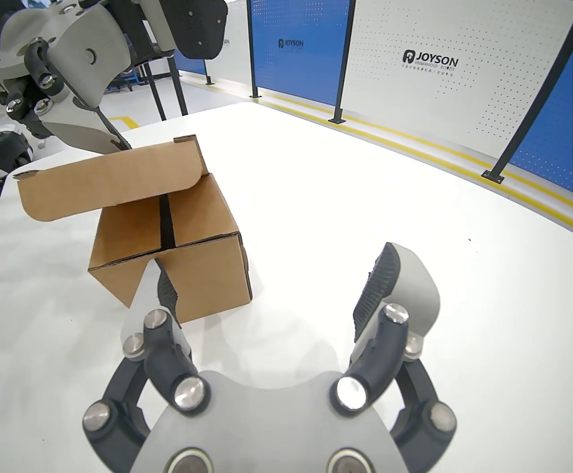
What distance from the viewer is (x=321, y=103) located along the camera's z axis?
7.963ft

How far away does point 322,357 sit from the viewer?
0.15 metres

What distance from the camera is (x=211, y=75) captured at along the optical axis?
3452 mm

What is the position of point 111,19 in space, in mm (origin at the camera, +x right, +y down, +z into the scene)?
(-104, -140, 122)

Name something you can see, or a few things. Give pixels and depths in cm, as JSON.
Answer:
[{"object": "carton", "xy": [206, 264], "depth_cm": 13.3}]

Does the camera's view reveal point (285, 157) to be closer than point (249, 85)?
Yes

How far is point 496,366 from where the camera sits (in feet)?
0.46

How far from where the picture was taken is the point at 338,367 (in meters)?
0.15

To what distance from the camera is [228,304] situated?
6.89 inches

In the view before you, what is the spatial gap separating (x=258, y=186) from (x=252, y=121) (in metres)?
0.28

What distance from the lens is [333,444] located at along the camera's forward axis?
1.98 inches

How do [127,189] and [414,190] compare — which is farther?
[414,190]

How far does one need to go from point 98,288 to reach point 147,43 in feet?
0.67

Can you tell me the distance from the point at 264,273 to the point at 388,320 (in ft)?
0.47

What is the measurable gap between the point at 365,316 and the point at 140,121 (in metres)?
2.99

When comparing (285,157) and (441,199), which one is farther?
(285,157)

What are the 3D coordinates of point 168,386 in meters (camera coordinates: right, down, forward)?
(-0.030, 0.040, 0.061)

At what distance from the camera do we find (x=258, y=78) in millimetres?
2746
